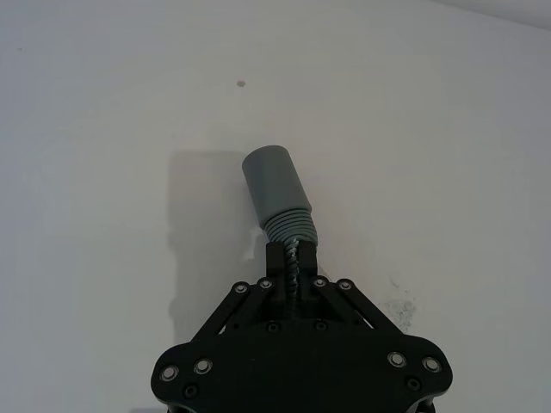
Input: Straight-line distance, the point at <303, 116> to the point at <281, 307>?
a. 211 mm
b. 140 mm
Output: b. 140 mm
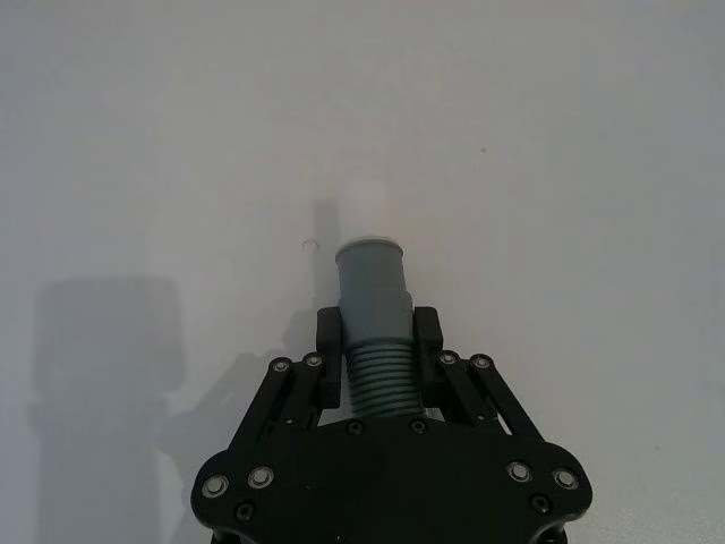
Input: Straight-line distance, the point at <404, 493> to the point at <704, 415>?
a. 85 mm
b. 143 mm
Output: b. 143 mm
